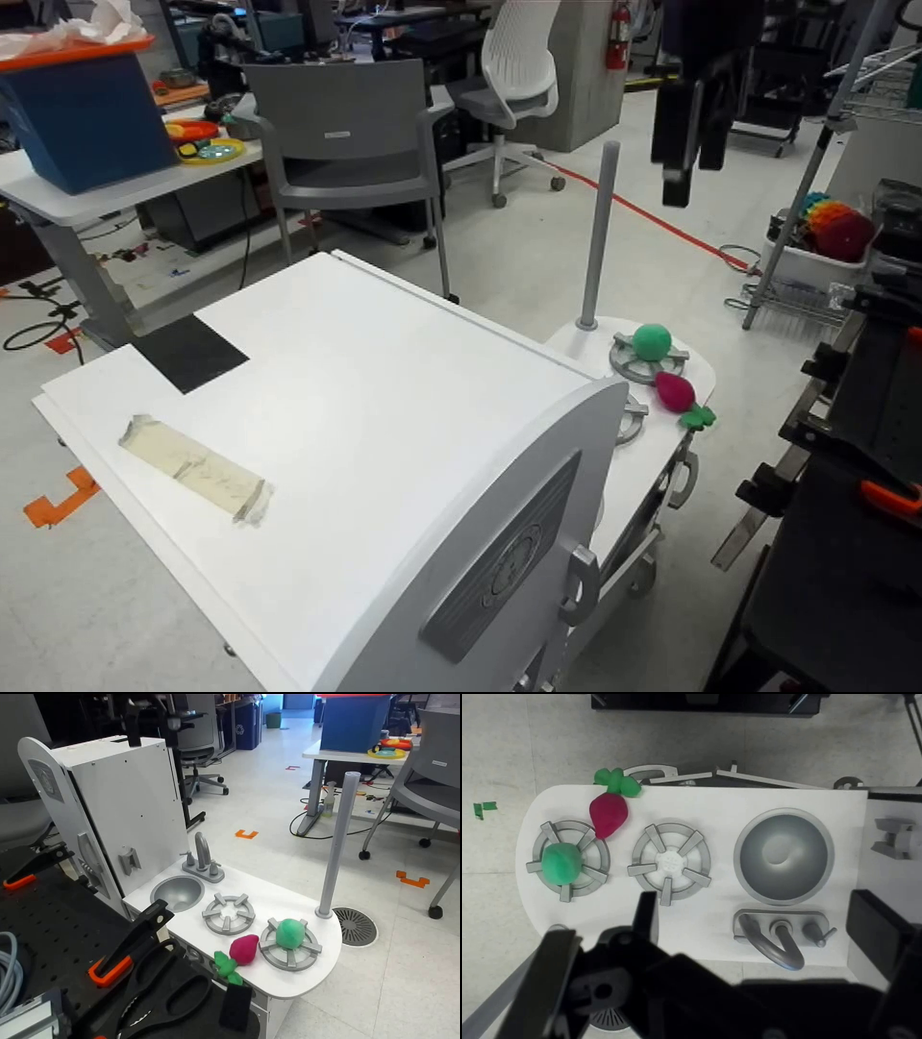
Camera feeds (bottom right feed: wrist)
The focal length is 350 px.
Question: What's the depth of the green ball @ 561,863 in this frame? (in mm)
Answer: 532

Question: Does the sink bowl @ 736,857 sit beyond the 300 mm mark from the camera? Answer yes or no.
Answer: yes

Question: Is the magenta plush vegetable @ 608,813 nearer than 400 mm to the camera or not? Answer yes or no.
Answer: no

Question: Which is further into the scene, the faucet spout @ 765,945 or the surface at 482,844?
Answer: surface at 482,844

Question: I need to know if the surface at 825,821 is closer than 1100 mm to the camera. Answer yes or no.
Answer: yes

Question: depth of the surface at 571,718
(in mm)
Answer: 975

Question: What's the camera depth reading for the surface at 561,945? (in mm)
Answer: 108

